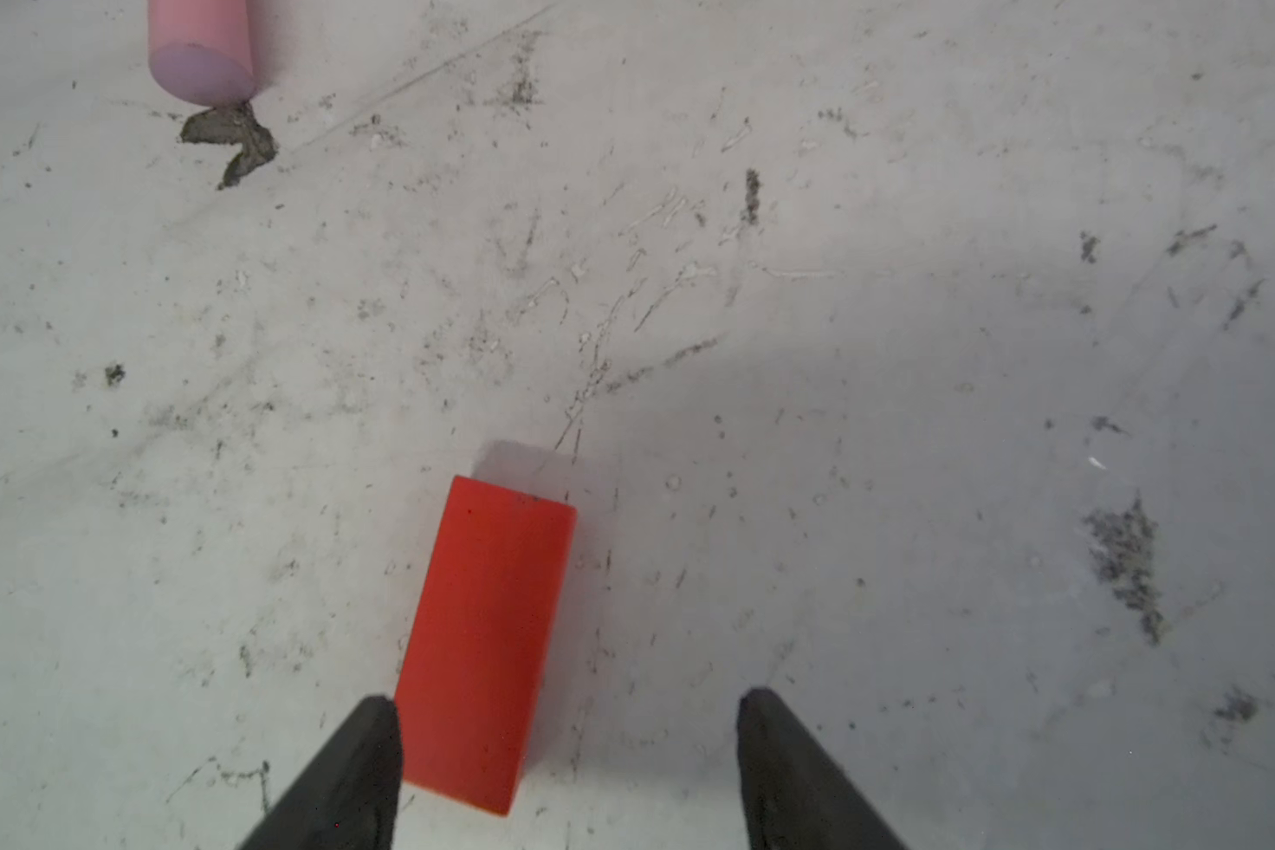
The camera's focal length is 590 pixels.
the red block near <475, 658> width, estimated	2.9 centimeters
the red block near <475, 658> observed depth	12.4 centimeters
